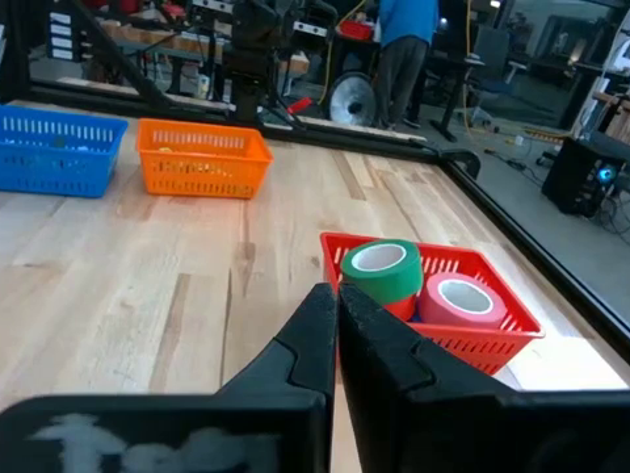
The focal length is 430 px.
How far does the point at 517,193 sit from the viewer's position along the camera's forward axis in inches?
129.52

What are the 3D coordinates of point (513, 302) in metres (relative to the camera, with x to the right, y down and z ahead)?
(0.154, 0.051, 0.334)

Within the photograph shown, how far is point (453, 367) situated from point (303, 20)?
0.573 meters

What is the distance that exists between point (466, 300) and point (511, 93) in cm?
505.0

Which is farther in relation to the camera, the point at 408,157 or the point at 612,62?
the point at 612,62

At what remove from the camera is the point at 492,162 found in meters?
3.925

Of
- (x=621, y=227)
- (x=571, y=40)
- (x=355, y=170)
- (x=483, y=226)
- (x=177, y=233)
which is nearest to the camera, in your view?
(x=177, y=233)

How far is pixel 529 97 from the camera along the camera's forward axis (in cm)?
466.4

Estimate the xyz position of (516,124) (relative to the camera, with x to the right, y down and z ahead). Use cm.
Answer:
(220.7, -123.1, 471.0)

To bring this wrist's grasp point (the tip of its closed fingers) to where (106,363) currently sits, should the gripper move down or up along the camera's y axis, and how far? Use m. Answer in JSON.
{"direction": "down", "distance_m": 0.065}

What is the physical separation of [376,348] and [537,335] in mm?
276

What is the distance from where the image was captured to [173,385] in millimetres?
269

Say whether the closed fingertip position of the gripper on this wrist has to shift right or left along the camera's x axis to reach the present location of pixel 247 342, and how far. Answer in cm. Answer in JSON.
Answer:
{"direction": "left", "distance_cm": 5.8}

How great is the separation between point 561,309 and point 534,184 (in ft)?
11.562

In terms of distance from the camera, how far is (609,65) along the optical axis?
3.844 m

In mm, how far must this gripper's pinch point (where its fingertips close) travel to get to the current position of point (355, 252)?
240

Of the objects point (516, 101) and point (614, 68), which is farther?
point (516, 101)

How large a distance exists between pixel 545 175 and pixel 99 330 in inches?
159.26

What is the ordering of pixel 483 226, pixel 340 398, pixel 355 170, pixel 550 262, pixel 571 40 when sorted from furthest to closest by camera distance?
pixel 571 40 → pixel 355 170 → pixel 483 226 → pixel 550 262 → pixel 340 398

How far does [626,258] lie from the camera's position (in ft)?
8.713

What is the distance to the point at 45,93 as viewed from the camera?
65.7 cm

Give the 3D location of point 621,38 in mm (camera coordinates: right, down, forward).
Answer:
(2928, -1887, 4102)

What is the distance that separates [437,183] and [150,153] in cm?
45.7

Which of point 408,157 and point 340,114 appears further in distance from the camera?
point 340,114

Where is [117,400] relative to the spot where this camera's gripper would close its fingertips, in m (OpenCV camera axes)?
(-0.024, -0.004, -0.075)

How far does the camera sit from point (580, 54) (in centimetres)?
439.7

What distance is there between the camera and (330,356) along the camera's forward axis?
68mm
